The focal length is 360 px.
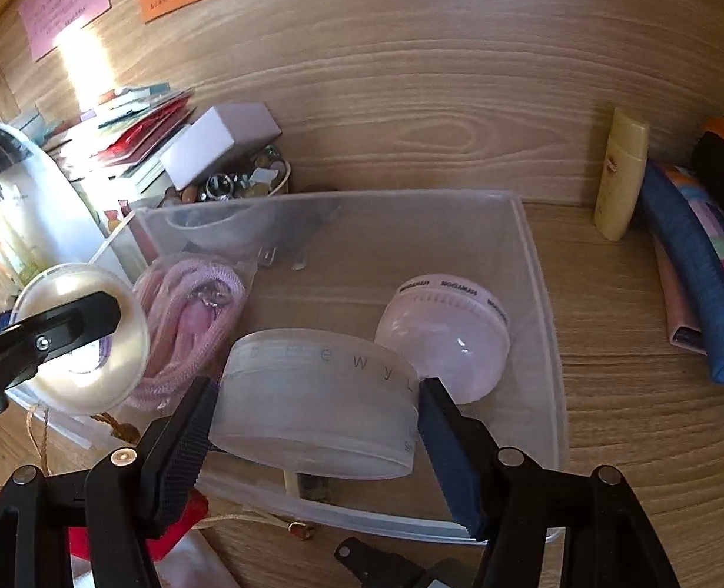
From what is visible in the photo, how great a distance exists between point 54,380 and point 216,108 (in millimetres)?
200

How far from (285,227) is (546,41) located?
0.771 feet

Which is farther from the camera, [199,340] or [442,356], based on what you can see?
[199,340]

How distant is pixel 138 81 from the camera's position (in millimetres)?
256

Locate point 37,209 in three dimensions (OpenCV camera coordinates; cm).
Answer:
(-29.3, -7.9, 22.6)

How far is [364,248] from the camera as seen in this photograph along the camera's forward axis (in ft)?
0.717

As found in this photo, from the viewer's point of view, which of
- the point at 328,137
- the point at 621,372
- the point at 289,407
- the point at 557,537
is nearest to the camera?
the point at 289,407

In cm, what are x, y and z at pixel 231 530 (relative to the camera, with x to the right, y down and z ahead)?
(-6.1, 11.8, 14.5)

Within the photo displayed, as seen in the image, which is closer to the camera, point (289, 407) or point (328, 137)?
point (289, 407)

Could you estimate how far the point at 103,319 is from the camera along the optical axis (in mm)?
119

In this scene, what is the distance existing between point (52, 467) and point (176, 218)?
8.22 inches

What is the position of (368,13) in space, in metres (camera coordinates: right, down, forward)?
(0.012, -0.201, 0.205)

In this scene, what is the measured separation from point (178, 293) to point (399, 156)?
0.669 ft

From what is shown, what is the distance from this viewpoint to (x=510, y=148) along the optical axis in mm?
263

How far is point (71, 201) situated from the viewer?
0.695ft

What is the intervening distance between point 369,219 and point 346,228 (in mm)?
17

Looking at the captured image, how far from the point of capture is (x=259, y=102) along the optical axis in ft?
0.874

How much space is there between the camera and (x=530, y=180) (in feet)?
0.913

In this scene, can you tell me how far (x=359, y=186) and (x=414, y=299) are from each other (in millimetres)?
194

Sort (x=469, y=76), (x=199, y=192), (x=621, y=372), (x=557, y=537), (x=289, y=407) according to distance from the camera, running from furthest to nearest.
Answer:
1. (x=199, y=192)
2. (x=469, y=76)
3. (x=621, y=372)
4. (x=557, y=537)
5. (x=289, y=407)

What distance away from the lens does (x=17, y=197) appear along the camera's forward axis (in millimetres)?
222

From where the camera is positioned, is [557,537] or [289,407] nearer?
[289,407]

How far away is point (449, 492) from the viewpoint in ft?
0.258
